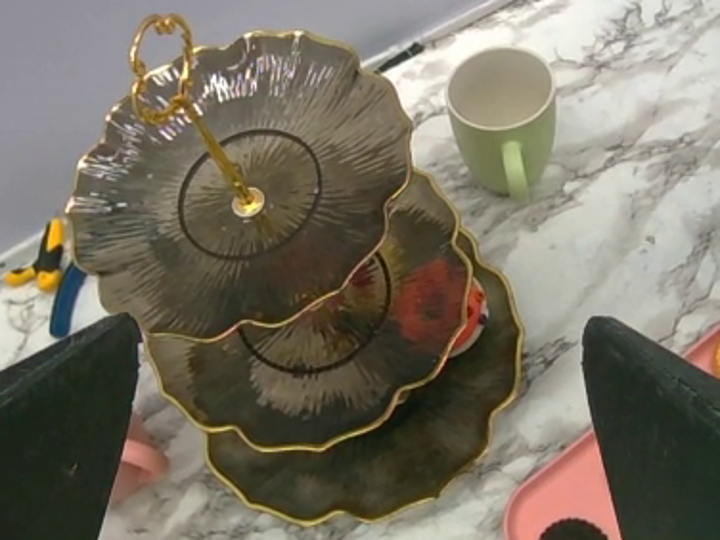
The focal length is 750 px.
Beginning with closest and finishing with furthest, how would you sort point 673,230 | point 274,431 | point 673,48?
point 274,431, point 673,230, point 673,48

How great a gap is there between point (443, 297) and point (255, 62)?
169 mm

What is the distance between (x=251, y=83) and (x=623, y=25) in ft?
1.420

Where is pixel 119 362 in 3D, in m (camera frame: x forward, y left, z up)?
(0.142, 0.045, -0.017)

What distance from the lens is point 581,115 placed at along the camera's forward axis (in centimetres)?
63.9

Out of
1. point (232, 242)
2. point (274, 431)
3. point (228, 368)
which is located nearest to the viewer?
point (232, 242)

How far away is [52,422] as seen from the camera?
0.114 m

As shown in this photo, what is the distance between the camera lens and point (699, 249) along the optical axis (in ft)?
1.823

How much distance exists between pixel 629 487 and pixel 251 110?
12.38 inches

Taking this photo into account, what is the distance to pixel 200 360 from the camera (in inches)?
17.94

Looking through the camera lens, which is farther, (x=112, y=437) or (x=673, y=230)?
(x=673, y=230)

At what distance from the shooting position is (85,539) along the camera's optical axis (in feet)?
0.418

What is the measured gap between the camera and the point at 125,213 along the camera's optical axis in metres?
0.381

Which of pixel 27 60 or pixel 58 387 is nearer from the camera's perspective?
pixel 58 387

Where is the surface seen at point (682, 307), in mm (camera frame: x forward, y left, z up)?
(538, -235, -27)

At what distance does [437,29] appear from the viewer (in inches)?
28.74

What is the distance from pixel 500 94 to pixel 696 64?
19.6 cm

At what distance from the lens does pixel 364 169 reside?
35.6cm

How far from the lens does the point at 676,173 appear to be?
1.937ft

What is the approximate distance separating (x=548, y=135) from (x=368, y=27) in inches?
9.50

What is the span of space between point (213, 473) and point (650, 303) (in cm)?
34.5

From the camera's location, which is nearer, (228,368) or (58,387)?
(58,387)

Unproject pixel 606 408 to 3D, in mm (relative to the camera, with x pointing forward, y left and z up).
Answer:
(133, -44, -25)
